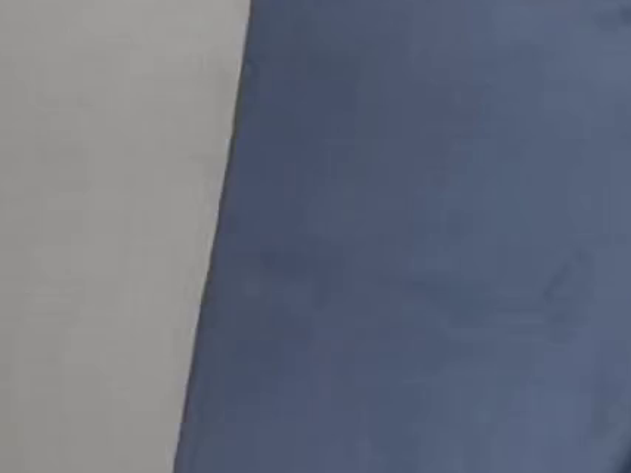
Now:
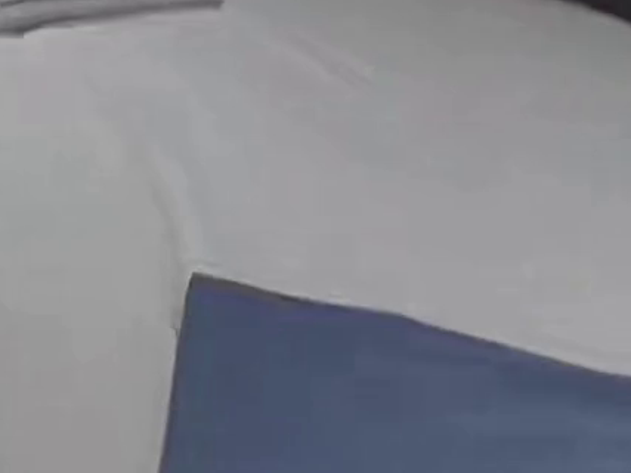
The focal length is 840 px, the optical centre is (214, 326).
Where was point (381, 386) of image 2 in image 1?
out of view
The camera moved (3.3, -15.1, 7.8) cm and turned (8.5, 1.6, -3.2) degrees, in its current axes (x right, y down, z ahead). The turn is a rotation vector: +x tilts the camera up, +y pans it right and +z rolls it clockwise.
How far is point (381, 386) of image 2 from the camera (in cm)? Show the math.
Same point in image 1: out of view, so can't triangulate
Estimated depth ≈ 34.0 cm
